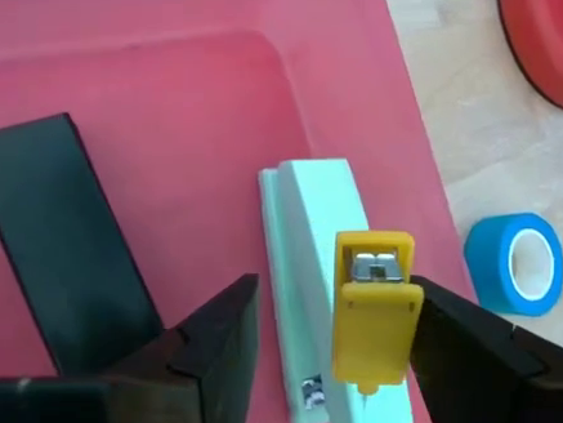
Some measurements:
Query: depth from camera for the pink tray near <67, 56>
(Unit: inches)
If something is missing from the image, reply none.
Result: 6.8
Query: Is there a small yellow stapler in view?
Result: Yes.
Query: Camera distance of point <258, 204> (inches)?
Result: 7.8
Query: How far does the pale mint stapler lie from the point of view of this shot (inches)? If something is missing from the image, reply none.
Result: 6.8
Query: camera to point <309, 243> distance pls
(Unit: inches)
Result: 6.5
